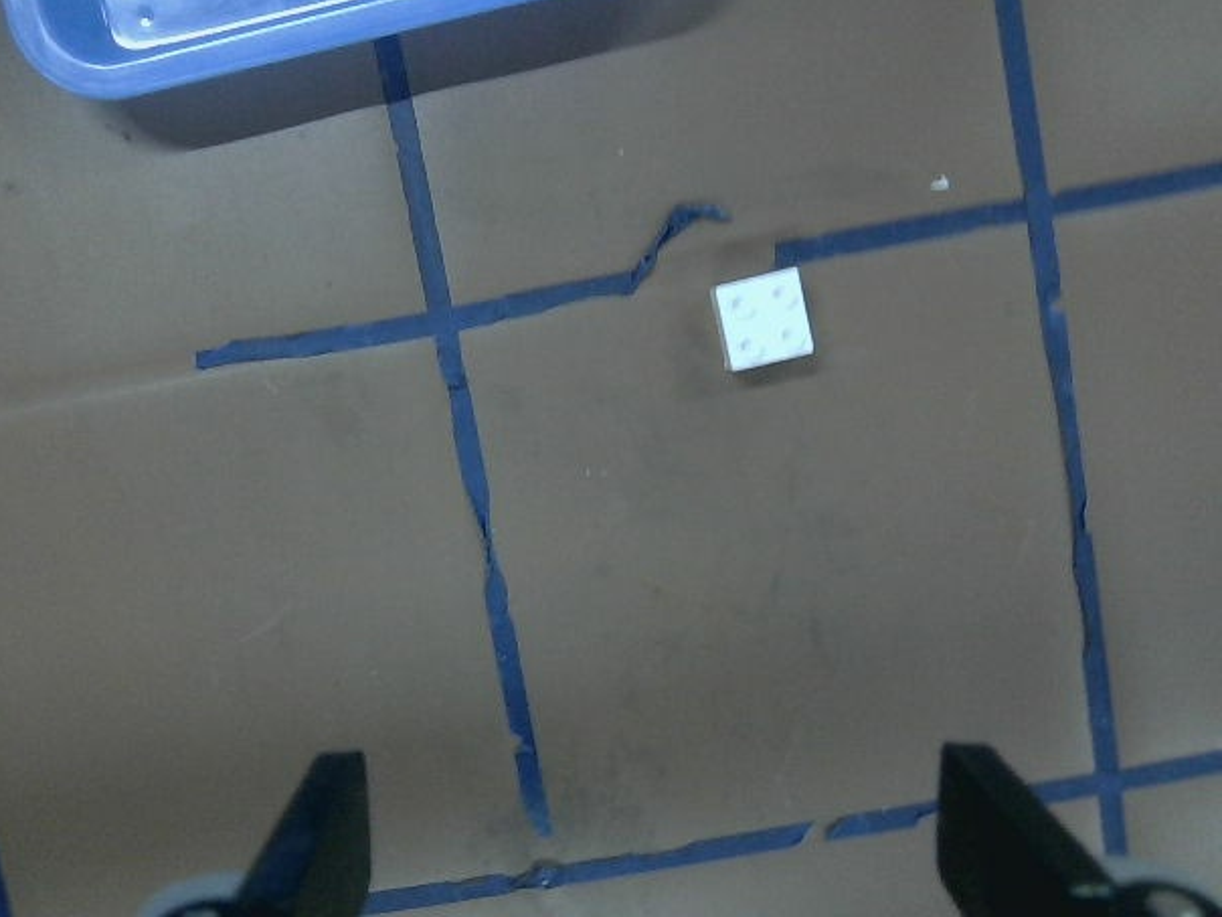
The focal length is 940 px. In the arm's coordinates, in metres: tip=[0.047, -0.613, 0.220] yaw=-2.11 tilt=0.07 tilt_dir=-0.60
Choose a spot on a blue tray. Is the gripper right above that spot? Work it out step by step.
Blue tray: pixel (118, 21)
Spot straight below the gripper: (608, 550)
Error right in the image ≈ -0.186 m
Error up in the image ≈ 0.214 m
Image right, in the arm's axes = (cos(yaw), sin(yaw)) = (cos(-2.11), sin(-2.11)) = (-0.513, -0.858)
Image up, in the arm's axes = (-sin(yaw), cos(yaw)) = (0.858, -0.513)
Move = error right × image right + error up × image up = -0.186 × (-0.513, -0.858) + 0.214 × (0.858, -0.513) = (0.279, 0.050) m
New position = tip + move = (0.047, -0.613) + (0.279, 0.050) = (0.326, -0.563) m
Length of the move = √(0.279² + 0.050²) = 0.283 m
Lined up (within 0.02 m)? 0.283 ≥ 0.02, so no
